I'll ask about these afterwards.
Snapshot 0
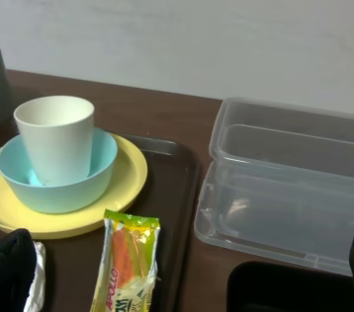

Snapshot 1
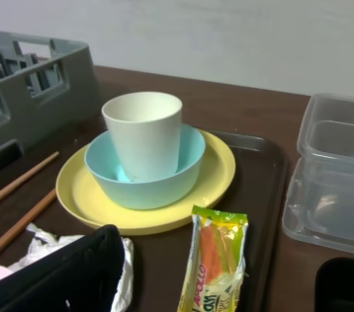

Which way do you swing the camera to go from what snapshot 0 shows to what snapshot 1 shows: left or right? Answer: left
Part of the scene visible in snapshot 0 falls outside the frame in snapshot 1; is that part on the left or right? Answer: right
